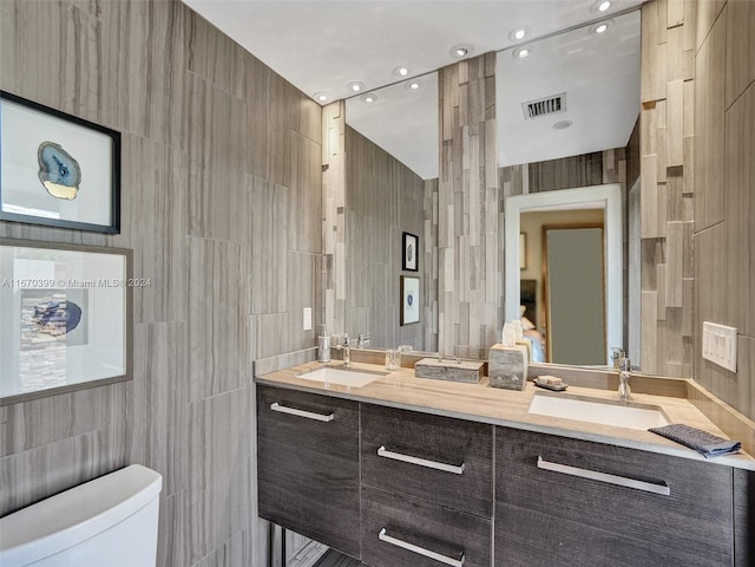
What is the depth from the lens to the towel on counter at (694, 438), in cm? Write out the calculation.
Edges: (653, 427), (735, 453)
Real size across the view: about 22.6 cm
Size in the image = sqrt((735 - 653)^2 + (453 - 427)^2) = 86 px
Focal length: about 350 px
Distance from the camera = focal length * real size / size in the image = 350 * 22.6 / 86 = 92.0 cm
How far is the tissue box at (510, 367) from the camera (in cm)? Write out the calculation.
Edges: (507, 345), (507, 389)
Real size across the view: about 18.6 cm
Size in the image = 389 - 345 = 44 px
Distance from the camera = focal length * real size / size in the image = 350 * 18.6 / 44 = 148.0 cm
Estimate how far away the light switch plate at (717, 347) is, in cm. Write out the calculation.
Edges: (703, 322), (735, 373)
Real size across the view: about 18.4 cm
Size in the image = sqrt((735 - 703)^2 + (373 - 322)^2) = 60 px
Distance from the camera = focal length * real size / size in the image = 350 * 18.4 / 60 = 107.3 cm
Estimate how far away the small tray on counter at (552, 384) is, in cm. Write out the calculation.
Edges: (533, 379), (567, 387)
Real size across the view: about 14.7 cm
Size in the image = sqrt((567 - 533)^2 + (387 - 379)^2) = 35 px
Distance from the camera = focal length * real size / size in the image = 350 * 14.7 / 35 = 147.0 cm
